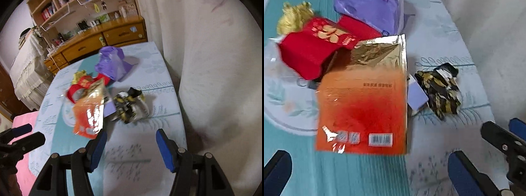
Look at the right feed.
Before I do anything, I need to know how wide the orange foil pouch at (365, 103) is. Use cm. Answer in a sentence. That'd be about 11.2 cm.
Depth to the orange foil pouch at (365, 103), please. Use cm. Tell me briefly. Estimated at 23.4 cm.
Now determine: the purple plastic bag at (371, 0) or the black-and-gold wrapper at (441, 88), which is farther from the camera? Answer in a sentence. The purple plastic bag is more distant.
